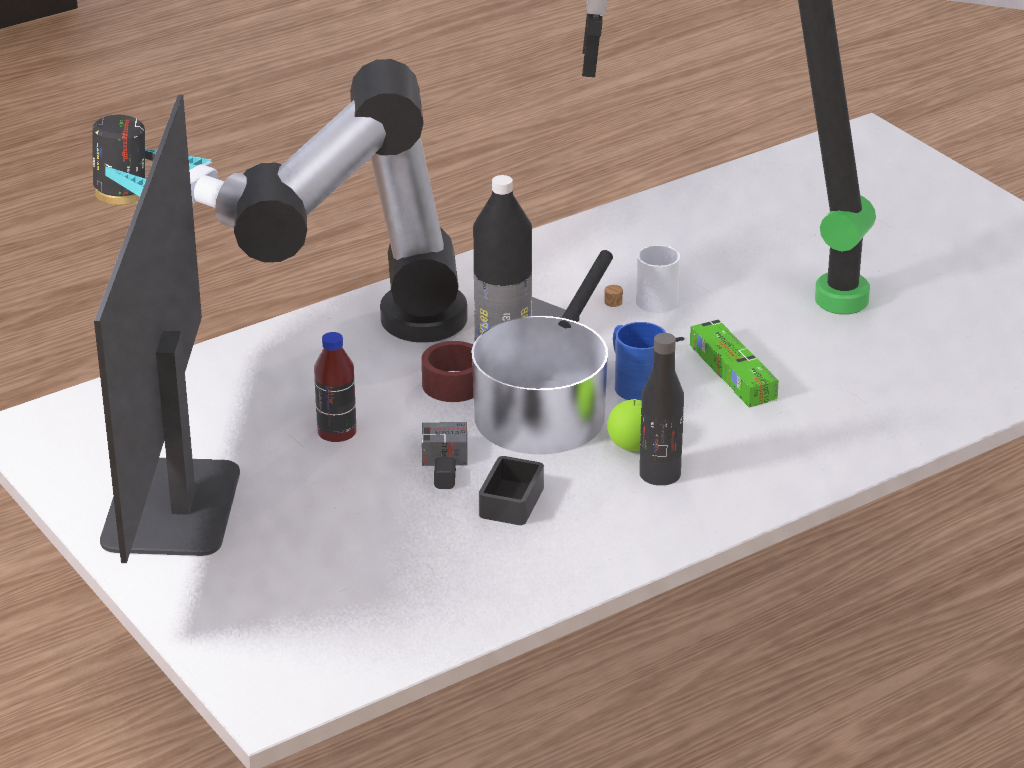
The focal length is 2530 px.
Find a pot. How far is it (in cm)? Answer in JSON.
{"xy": [542, 366], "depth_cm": 384.1}
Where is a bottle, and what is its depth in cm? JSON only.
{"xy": [335, 391], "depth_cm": 367.5}
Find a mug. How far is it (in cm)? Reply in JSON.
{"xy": [633, 357], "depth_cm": 376.8}
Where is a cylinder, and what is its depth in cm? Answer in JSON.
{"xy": [613, 295], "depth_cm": 402.4}
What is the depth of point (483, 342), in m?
3.762
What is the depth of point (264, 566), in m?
3.476
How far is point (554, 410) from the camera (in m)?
3.654
